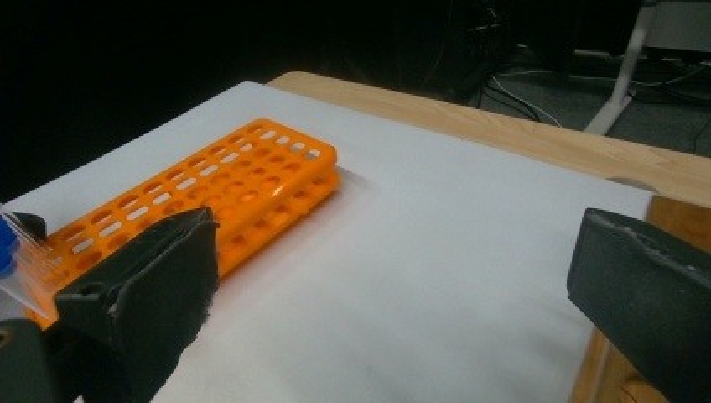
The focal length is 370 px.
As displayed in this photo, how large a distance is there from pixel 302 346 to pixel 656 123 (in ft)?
5.440

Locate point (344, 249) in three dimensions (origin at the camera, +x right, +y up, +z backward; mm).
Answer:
(-8, -39, -296)

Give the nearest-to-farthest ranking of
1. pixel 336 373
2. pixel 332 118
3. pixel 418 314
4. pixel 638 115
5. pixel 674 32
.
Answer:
pixel 336 373, pixel 418 314, pixel 332 118, pixel 674 32, pixel 638 115

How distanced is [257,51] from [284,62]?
0.509ft

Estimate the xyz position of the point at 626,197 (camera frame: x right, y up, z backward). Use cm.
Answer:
(21.5, 0.3, -28.7)

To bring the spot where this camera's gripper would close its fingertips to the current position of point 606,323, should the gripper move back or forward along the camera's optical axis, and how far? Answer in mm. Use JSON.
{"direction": "back", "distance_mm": 35}

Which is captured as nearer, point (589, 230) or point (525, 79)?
point (589, 230)

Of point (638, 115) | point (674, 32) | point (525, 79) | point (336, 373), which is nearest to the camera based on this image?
point (336, 373)

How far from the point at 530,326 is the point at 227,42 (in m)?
1.249

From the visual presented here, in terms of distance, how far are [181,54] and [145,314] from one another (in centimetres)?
118.3

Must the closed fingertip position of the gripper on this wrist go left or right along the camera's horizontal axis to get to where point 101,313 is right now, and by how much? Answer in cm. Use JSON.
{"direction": "left", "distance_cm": 4.7}

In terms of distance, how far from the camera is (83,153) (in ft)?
2.866

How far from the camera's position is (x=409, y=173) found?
1.164 ft

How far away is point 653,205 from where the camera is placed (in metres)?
0.169

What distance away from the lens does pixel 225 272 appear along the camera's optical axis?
11.03 inches

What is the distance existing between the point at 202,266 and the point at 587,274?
8.5 cm

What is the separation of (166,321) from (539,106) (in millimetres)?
1776

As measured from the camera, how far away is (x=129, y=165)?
1.501 feet

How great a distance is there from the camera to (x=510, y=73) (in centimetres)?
184.0

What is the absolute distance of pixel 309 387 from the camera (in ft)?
0.713

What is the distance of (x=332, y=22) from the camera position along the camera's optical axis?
1519 millimetres

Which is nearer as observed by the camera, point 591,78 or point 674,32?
point 674,32

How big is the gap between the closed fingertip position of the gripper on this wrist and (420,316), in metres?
0.149

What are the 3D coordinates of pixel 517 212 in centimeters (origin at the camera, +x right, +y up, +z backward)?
(13.1, -0.9, -29.4)

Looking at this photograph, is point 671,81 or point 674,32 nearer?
point 674,32

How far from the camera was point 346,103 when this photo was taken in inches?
21.06

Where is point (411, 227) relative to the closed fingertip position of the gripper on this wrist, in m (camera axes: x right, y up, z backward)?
(0.038, -0.016, -0.189)
